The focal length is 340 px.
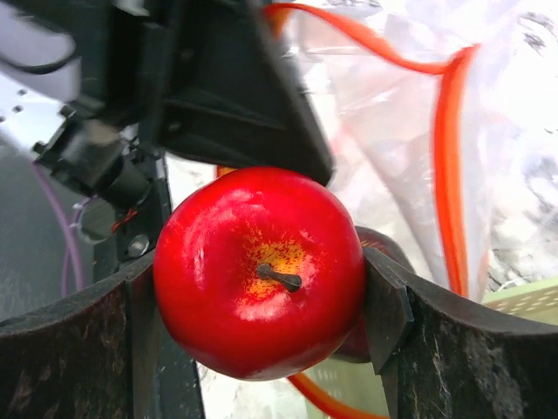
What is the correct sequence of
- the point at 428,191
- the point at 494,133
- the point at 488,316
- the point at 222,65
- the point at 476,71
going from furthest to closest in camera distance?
the point at 476,71, the point at 494,133, the point at 428,191, the point at 222,65, the point at 488,316

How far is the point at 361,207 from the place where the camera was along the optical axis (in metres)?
0.371

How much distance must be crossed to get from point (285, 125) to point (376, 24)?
1.430ft

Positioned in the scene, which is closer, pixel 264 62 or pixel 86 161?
pixel 264 62

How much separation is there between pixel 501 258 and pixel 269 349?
0.939 ft

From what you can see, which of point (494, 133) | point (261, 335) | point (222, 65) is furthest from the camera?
point (494, 133)

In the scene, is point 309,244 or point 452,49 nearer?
point 309,244

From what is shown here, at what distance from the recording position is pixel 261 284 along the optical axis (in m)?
0.107

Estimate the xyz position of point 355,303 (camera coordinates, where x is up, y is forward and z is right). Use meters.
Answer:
(-0.030, 0.113, 0.025)

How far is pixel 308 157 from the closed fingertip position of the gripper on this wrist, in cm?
4.6

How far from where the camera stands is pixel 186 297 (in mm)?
104

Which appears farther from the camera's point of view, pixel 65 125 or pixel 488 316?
pixel 65 125

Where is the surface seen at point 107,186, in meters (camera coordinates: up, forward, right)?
(0.030, 0.417, -0.211)

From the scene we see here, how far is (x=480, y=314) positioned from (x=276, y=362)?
59 millimetres

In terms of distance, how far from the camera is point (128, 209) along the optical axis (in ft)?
1.553

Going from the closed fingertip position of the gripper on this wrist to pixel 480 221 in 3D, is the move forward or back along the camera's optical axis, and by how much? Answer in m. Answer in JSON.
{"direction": "forward", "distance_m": 0.157}

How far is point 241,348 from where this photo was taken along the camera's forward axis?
0.102 metres

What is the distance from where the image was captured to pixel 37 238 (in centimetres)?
52.5

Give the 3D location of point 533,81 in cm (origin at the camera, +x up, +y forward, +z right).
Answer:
(14.0, 36.8, 27.4)

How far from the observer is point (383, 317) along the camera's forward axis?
0.373ft

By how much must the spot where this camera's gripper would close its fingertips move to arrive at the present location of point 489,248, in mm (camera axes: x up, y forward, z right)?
(-15, 158, 196)

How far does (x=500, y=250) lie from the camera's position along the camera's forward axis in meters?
0.309

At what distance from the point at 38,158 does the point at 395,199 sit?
0.371m

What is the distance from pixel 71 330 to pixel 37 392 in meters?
0.013

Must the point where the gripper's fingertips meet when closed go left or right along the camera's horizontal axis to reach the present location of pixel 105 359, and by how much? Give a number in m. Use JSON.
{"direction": "left", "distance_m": 0.039}

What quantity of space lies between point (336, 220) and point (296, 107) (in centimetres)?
4.9

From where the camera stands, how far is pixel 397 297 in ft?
0.323
